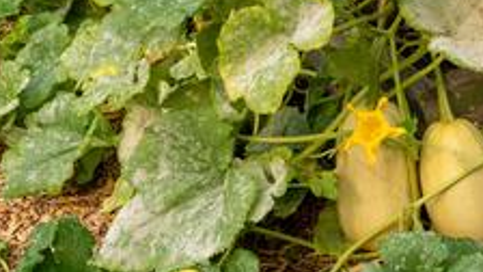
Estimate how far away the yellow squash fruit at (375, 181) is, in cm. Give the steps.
Opposite edges: (356, 105), (371, 238)
Real span ≈ 18.7 cm
Apparent span = √((371 - 356)² + (238 - 105)²) = 134 px
Focal length ≈ 1310 px
Distance from the camera = focal length · real span / apparent span = 1310 · 18.7 / 134 = 182.8 cm
